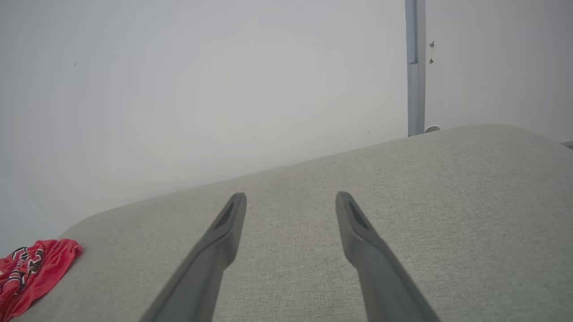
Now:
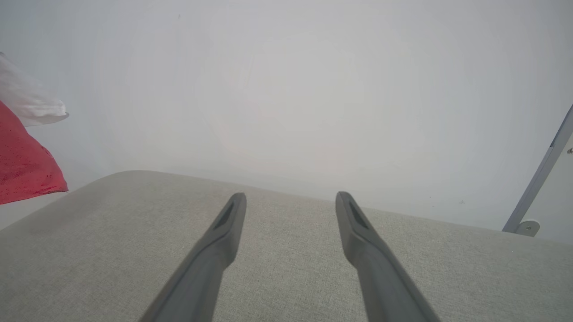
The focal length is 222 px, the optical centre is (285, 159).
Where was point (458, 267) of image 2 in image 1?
[352, 169]
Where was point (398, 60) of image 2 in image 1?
[268, 38]
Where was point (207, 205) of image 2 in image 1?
[160, 210]
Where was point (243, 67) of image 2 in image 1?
[150, 87]
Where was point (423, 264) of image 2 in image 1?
[327, 177]
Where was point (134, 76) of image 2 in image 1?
[56, 133]
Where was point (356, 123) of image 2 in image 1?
[262, 99]
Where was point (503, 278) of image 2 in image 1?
[383, 163]
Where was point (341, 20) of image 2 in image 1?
[211, 22]
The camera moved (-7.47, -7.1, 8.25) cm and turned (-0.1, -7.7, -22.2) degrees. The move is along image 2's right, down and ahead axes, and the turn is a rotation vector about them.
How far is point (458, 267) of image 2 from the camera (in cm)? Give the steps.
In image 1: (352, 169)
Lens distortion: too large to triangulate
Depth ≈ 27.4 cm
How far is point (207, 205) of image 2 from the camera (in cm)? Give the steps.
In image 1: (160, 210)
Lens distortion: small
Corrected for the turn = (160, 210) rotated by (0.1, 7.7, 22.2) degrees = (187, 164)
Parallax in y = 164 - 205 = -41 px
Pixels from centre = 164 - 159 = 5 px
Depth = (focal length · move down - pixels from centre · move ahead) / parallax = (222 · (-7.1) - 5 · 8.25) / (-41) = (-1576.2 - 41.25) / (-41) = -1617.45 / (-41) = 39.5 cm
